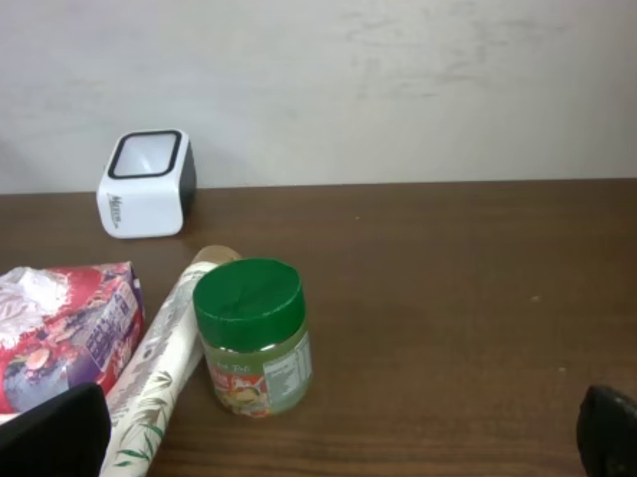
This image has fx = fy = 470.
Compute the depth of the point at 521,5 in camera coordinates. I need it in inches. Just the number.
20.1
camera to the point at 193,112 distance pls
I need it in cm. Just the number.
60.1
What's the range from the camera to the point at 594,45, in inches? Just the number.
20.5
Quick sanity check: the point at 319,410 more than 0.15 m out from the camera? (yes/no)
yes
